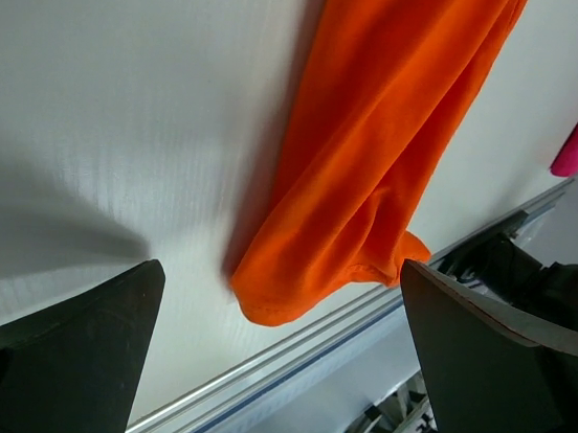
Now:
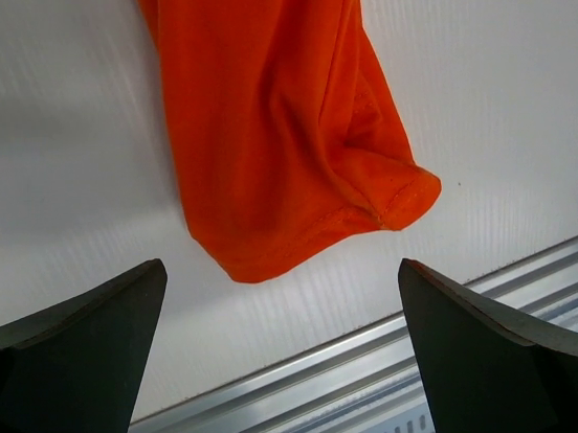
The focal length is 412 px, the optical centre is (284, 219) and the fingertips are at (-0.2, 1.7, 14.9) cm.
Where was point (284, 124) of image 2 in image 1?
[374, 211]
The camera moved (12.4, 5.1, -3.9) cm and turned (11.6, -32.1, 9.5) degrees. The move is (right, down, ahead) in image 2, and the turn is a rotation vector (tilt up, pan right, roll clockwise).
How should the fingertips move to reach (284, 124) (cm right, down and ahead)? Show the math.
Match in image 1: (374, 211)
Lens distortion: small
Without the rotation = (374, 211) rotated by (-11.6, 32.1, -9.5) degrees = (696, 265)
Disparity in x = 696 − 284 = 412 px
Pixels from centre = 696 − 284 = 412 px
Depth = (focal length × move right − pixels from centre × move ahead) ÷ disparity = (412 × 12.4 − 412 × (-3.9)) ÷ 412 = (5108.8 − (-1606.8)) ÷ 412 = 6715.6 ÷ 412 = 16.3 cm
Right of the camera = (x − centre x) × depth ÷ focal length = (284 − 284) × 16.3 ÷ 412 = 0.0 cm
Down from the camera = (y − centre y) × depth ÷ focal length = (124 − 219) × 16.3 ÷ 412 = -3.8 cm
Offset = (right, down, depth) − fingertips = (0.0, -3.8, 16.3) − (-0.2, 1.7, 14.9) = (0.2, -5.5, 1.4) cm
If I closed now, would that point be between the fingertips? no
